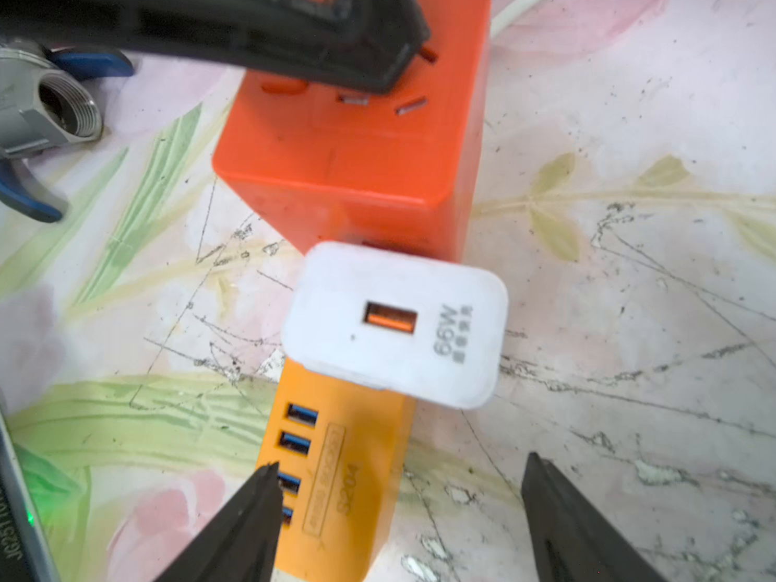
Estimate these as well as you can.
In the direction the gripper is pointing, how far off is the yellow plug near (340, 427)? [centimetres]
1.7 cm
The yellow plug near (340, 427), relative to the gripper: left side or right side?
left
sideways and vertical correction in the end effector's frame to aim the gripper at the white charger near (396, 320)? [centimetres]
left: 0.1 cm and up: 4.3 cm
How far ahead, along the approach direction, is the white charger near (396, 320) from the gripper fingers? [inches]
0.3 in
